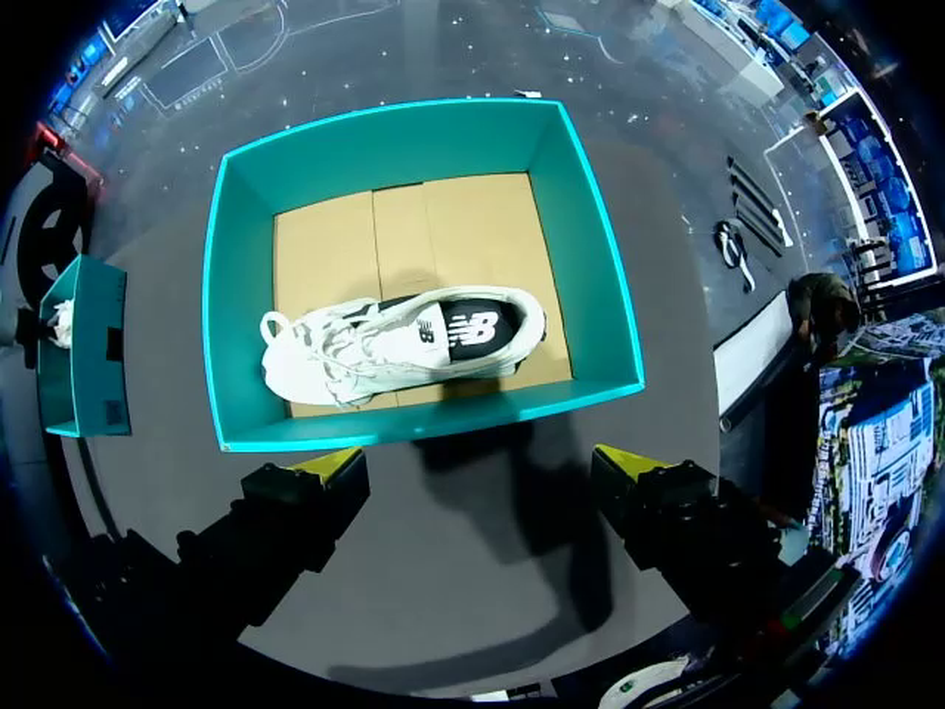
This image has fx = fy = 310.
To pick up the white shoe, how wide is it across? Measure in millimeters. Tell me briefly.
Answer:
Best guess: 79mm.
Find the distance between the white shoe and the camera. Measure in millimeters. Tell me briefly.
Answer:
Roughly 259mm from the viewpoint.
